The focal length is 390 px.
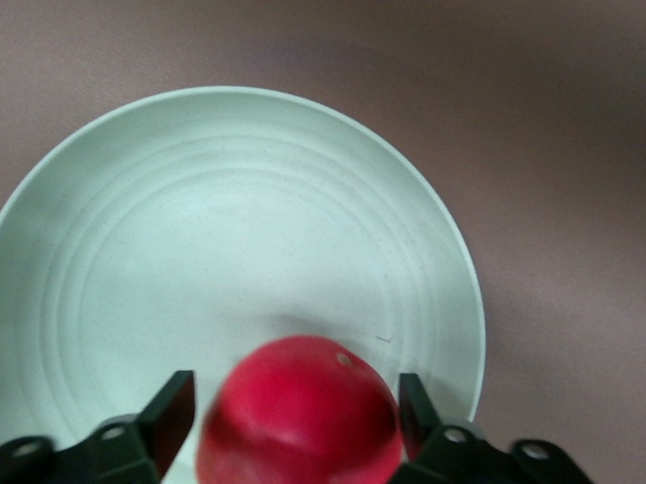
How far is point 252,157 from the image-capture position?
0.185 meters

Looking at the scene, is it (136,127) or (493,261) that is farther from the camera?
(493,261)

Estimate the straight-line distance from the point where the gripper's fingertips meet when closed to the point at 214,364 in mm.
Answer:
54

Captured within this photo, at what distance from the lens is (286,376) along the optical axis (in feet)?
0.443

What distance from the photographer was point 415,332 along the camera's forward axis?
192 mm

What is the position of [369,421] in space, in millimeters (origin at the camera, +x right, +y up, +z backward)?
(15, -61, -132)

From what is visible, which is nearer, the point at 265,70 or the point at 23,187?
the point at 23,187

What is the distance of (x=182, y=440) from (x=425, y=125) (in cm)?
17.2

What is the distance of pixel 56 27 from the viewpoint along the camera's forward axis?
187 mm

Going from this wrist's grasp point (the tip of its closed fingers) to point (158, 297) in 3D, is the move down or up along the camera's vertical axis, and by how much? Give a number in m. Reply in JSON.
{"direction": "up", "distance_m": 0.033}

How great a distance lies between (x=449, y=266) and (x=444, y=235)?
15 mm

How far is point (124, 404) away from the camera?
0.193 meters

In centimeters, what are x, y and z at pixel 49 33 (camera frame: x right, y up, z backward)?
(-13.3, 10.1, -18.7)

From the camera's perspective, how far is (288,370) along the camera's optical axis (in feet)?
0.450

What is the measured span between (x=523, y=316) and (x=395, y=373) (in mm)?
72

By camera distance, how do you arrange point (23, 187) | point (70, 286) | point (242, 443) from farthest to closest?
point (70, 286) → point (23, 187) → point (242, 443)

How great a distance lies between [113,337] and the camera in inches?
7.49

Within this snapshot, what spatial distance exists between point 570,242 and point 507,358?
67 millimetres

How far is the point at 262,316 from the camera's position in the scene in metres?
0.193

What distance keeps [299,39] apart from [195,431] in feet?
0.656

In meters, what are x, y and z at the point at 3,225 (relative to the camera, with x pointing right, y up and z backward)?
(-0.137, 0.008, -0.164)

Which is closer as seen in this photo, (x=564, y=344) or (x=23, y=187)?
(x=23, y=187)

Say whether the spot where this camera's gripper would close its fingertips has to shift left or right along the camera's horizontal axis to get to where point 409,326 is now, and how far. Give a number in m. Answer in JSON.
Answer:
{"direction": "right", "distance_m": 0.052}

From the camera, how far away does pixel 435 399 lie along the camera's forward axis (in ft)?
0.612

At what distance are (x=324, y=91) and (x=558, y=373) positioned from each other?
18.7cm

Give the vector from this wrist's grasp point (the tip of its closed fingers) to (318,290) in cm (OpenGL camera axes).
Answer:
(0.7, 3.6, -2.9)

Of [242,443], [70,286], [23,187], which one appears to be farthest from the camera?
[70,286]
